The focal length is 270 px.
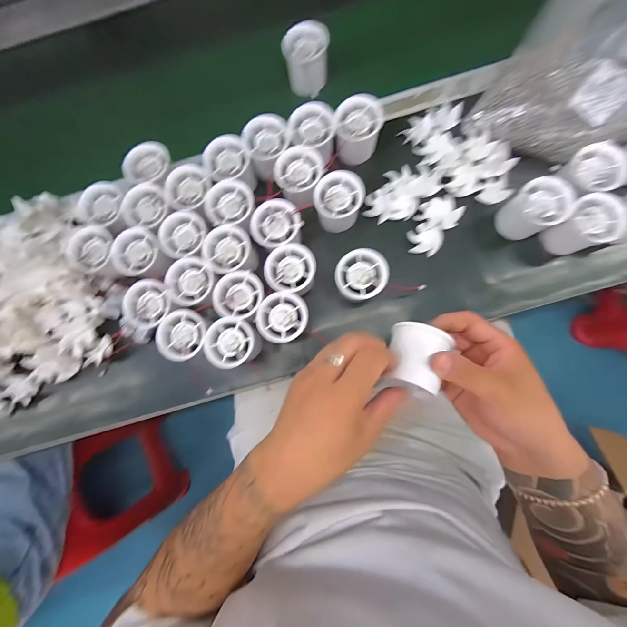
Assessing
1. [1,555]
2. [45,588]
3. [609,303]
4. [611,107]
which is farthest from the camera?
[609,303]

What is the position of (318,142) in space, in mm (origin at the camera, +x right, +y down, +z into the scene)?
(6, -213, 341)

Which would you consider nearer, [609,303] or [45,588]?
[45,588]

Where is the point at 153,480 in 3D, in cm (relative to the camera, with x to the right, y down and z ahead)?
(-54.4, 56.8, 92.5)

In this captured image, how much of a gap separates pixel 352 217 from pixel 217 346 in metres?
0.243

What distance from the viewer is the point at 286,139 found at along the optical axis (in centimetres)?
33.9

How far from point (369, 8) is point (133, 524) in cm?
151.1

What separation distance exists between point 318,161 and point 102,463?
959mm

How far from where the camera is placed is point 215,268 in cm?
32.7

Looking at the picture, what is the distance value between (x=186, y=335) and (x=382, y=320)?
24.7cm

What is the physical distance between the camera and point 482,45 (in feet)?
1.787

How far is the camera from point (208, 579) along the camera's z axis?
0.790ft

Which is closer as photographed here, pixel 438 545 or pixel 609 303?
pixel 438 545

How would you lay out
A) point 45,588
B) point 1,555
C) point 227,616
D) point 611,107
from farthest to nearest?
point 45,588, point 1,555, point 611,107, point 227,616

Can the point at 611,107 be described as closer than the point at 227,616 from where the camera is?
No

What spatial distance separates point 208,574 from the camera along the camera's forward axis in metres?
0.241

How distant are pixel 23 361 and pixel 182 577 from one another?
32.4 cm

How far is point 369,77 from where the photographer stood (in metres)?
0.643

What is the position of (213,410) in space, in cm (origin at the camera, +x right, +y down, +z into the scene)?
(-37.5, 36.4, 102.0)

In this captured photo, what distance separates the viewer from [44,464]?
1.888 feet

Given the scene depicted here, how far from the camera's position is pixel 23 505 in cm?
53.0

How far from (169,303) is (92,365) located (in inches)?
5.99

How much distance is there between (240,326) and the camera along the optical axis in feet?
1.051
